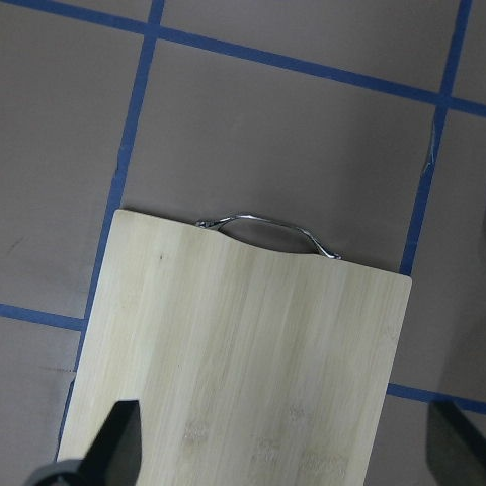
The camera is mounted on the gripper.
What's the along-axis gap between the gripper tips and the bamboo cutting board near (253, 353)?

approx. 0.206 metres

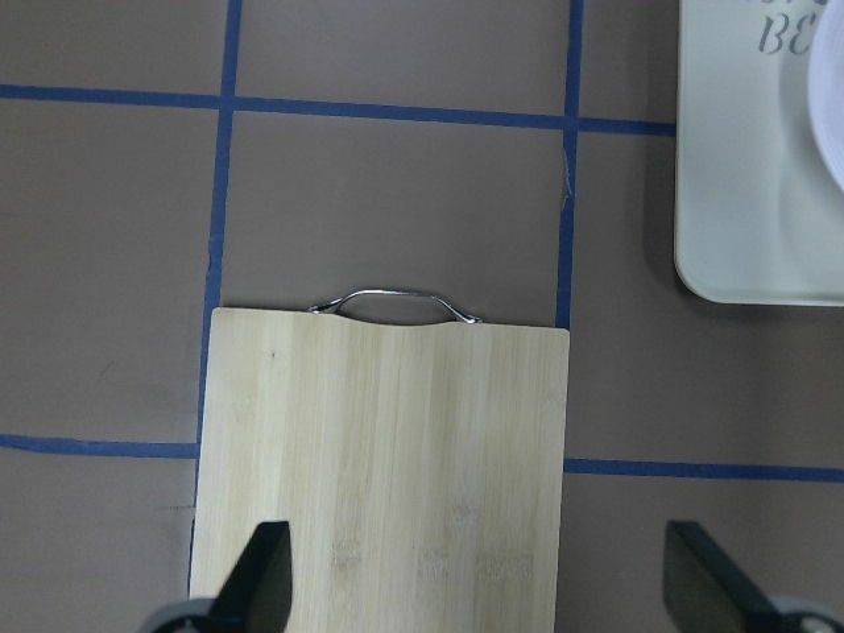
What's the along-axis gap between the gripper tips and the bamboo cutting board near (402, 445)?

approx. 0.244 metres

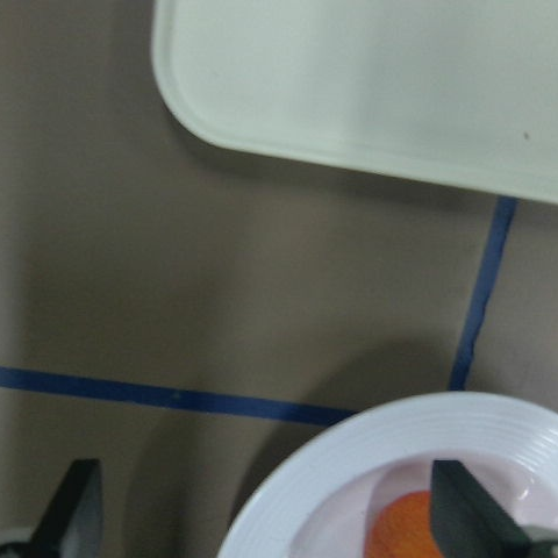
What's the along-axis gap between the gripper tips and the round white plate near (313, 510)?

approx. 0.098 metres

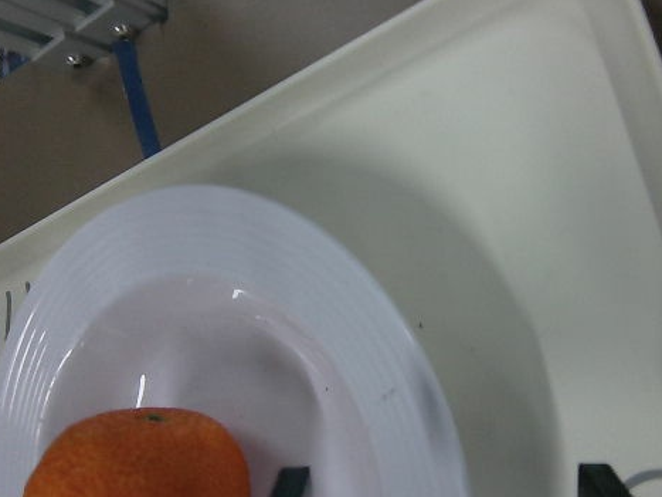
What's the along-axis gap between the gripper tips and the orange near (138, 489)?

approx. 0.035 metres

